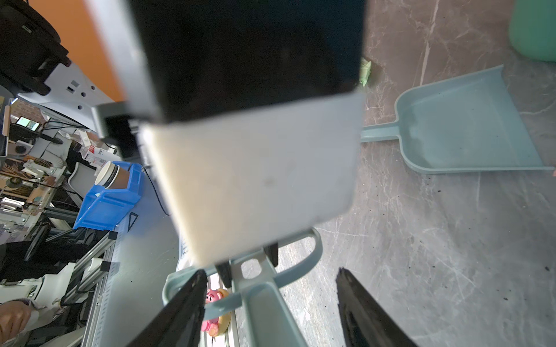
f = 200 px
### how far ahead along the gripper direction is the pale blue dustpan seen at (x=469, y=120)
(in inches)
Roughly 6.7 in

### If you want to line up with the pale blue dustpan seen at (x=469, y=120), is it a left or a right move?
Right

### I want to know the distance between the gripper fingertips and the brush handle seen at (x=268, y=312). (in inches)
Roughly 0.5 in

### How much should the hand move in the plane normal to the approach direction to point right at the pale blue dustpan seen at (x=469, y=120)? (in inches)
Right: 9.6 in, up: 1.2 in

